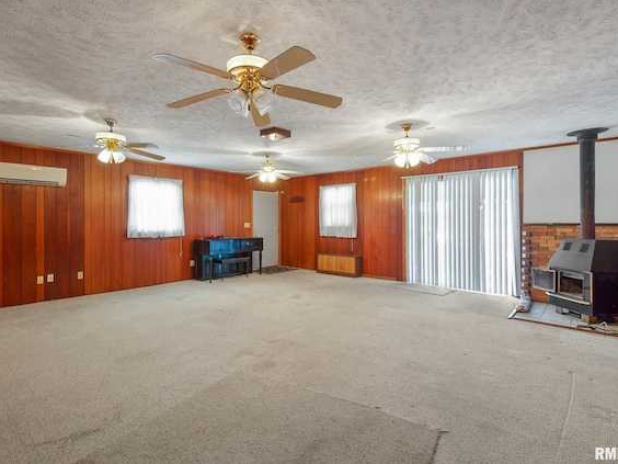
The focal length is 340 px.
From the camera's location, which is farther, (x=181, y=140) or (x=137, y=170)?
(x=137, y=170)

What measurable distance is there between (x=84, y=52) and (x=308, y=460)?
114 inches

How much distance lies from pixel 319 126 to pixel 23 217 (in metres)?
4.66

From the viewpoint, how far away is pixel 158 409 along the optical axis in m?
2.27

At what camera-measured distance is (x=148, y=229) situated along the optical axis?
648 cm

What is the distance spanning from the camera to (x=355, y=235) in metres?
7.82

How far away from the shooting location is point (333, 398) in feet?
8.00

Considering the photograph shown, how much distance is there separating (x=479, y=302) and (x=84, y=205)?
21.7 feet

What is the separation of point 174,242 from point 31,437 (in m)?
5.28

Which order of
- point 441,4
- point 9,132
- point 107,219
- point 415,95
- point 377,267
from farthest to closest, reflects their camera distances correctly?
point 377,267
point 107,219
point 9,132
point 415,95
point 441,4

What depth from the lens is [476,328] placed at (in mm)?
4040

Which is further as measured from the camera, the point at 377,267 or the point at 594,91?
the point at 377,267

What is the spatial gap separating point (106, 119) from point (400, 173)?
5.31 metres

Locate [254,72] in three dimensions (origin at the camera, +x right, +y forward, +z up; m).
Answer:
(-0.35, 2.18, 1.02)

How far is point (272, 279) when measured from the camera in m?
7.35

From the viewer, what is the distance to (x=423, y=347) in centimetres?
344

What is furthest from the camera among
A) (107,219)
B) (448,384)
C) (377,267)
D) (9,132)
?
(377,267)

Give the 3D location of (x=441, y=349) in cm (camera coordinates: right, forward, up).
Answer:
(129, 338, -115)

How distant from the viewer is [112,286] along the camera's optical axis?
605 centimetres

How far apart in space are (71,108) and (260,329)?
3.05 m

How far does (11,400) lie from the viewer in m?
2.34

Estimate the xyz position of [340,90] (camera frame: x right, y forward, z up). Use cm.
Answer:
(27, 302, 125)

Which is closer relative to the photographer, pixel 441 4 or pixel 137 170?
pixel 441 4
